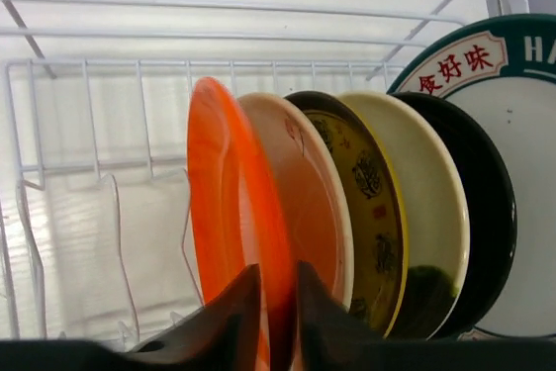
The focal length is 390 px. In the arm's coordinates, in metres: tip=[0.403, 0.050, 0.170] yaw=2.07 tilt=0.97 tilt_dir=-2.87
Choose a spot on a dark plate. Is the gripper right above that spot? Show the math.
Dark plate: pixel (483, 173)
Spot straight below the gripper: (279, 272)
Error right in the image ≈ 0.104 m
Error up in the image ≈ 0.044 m
Image right, in the arm's axes = (cos(yaw), sin(yaw)) = (cos(2.07), sin(2.07)) = (-0.479, 0.878)
Image up, in the arm's axes = (-sin(yaw), cos(yaw)) = (-0.878, -0.479)
Move = error right · image right + error up · image up = 0.104 · (-0.479, 0.878) + 0.044 · (-0.878, -0.479) = (-0.088, 0.070) m
New position = tip + move = (0.403, 0.050) + (-0.088, 0.070) = (0.315, 0.120) m
Length of the move = √((-0.088)² + 0.070²) = 0.112 m
Lined up (within 0.02 m)? 0.112 ≥ 0.02, so no
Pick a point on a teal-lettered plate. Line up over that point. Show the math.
Teal-lettered plate: pixel (526, 74)
Spot straight below the gripper: (279, 272)
Error right in the image ≈ 0.132 m
Error up in the image ≈ 0.096 m
Image right, in the arm's axes = (cos(yaw), sin(yaw)) = (cos(2.07), sin(2.07)) = (-0.479, 0.878)
Image up, in the arm's axes = (-sin(yaw), cos(yaw)) = (-0.878, -0.479)
Move = error right · image right + error up · image up = 0.132 · (-0.479, 0.878) + 0.096 · (-0.878, -0.479) = (-0.148, 0.070) m
New position = tip + move = (0.403, 0.050) + (-0.148, 0.070) = (0.255, 0.120) m
Length of the move = √((-0.148)² + 0.070²) = 0.164 m
Lined up before moving (within 0.02 m)? 0.164 ≥ 0.02, so no
